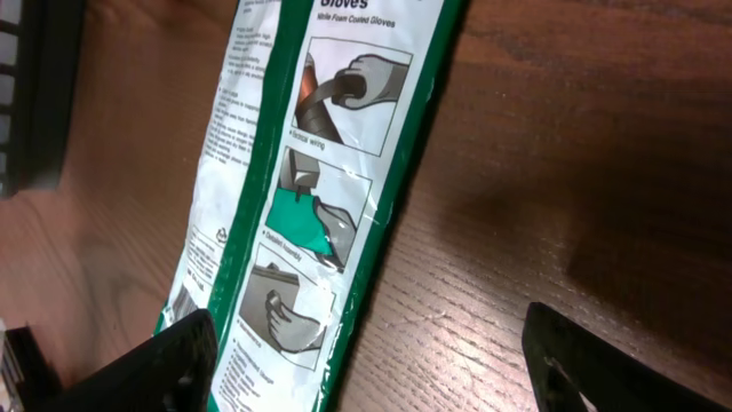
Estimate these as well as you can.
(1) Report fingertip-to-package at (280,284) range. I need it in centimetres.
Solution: about 7.9 cm
